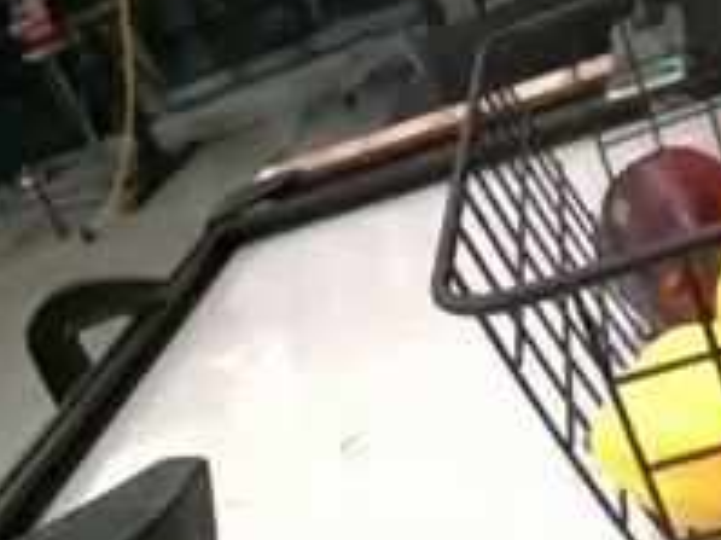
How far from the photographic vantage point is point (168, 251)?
13.144ft

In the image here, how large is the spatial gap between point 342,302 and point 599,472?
0.273 meters

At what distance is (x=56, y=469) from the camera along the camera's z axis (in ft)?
1.934

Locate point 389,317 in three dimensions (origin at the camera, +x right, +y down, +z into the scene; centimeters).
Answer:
(1.6, 2.4, 60.1)

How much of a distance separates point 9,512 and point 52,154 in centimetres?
470.8

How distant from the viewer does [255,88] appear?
16.222 feet

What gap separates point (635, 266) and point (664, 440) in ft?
0.208

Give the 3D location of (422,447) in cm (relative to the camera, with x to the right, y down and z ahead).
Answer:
(2.6, 7.1, 46.9)

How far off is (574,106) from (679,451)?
1.626ft

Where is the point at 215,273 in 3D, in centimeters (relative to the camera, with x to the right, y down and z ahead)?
(-9.5, 0.3, 79.3)

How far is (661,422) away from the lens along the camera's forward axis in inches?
11.63

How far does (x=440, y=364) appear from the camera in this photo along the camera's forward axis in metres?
0.530

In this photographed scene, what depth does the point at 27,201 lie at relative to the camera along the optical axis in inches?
210.67

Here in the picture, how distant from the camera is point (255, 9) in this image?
15.913ft

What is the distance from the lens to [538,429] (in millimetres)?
446

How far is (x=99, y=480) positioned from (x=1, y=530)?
52 millimetres

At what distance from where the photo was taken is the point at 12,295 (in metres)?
4.393
